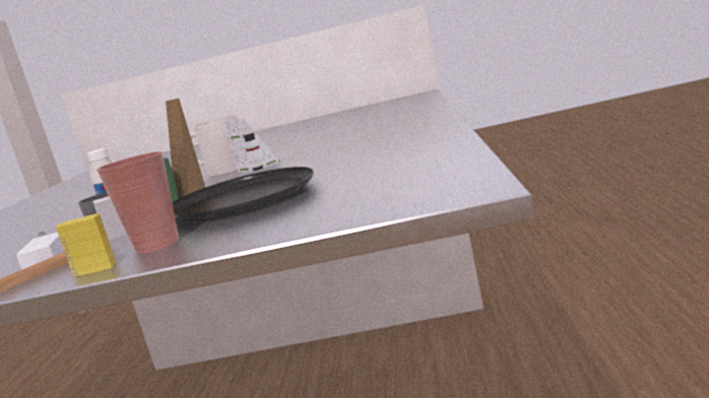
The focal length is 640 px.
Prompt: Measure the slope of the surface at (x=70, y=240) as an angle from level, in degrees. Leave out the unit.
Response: 90

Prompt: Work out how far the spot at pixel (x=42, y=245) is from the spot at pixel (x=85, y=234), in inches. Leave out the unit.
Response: 6.3

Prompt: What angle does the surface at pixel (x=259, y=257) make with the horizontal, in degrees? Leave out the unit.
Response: 90

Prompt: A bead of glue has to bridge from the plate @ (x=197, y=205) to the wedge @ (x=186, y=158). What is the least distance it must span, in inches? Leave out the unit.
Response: 1.6

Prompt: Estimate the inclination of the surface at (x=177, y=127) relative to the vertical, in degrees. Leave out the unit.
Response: 14

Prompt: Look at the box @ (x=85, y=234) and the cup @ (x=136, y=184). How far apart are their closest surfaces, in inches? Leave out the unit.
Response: 1.0

